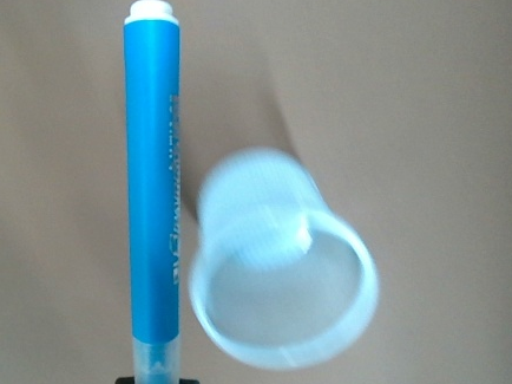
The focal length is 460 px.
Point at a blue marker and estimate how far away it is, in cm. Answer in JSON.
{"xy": [152, 27], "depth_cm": 11.0}
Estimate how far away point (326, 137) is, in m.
0.287
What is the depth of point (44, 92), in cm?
27.2
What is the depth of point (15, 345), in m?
0.370
